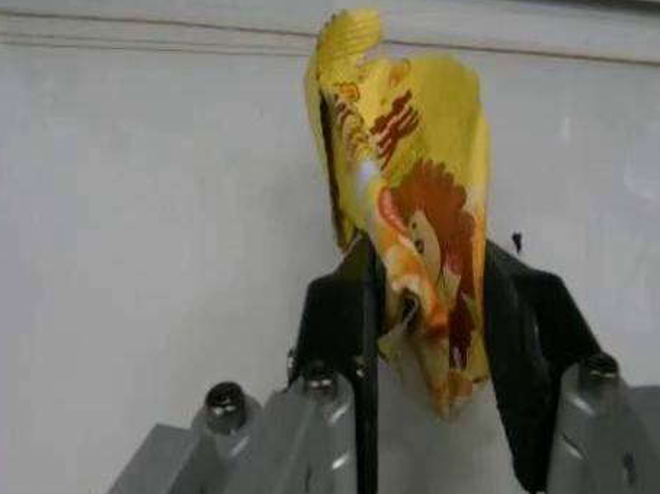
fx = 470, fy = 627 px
Q: what's the real distance the wrapper seen at (410,192) to the surface at (423,369)
A: ~1.5in.
Q: What is the range offset of the surface at (275,292) behind the surface at (476,298)?
A: ~1.1in.
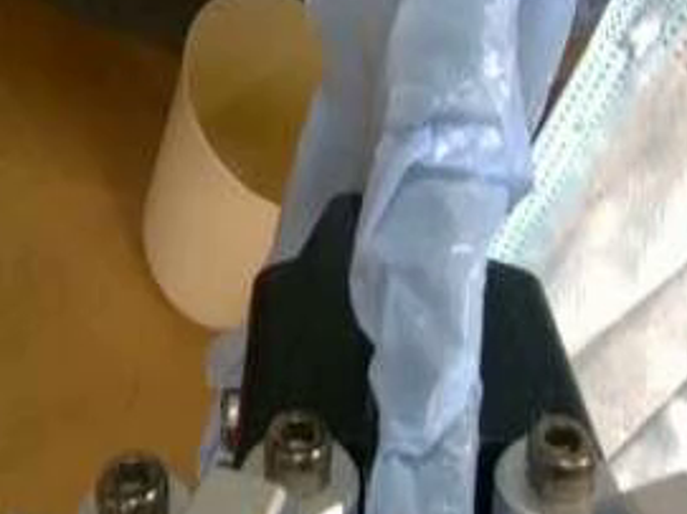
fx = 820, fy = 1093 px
Q: what's the real distance the surface at (160,24) to the surface at (62,158)
A: ~7.9in.
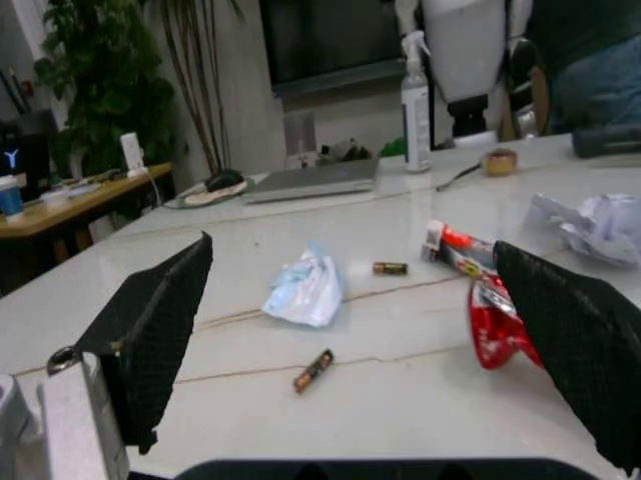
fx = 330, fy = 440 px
Q: what's the real distance the red snack wrapper seen at (491,325) to the white tissue seen at (306,290)
A: ~8.1in.
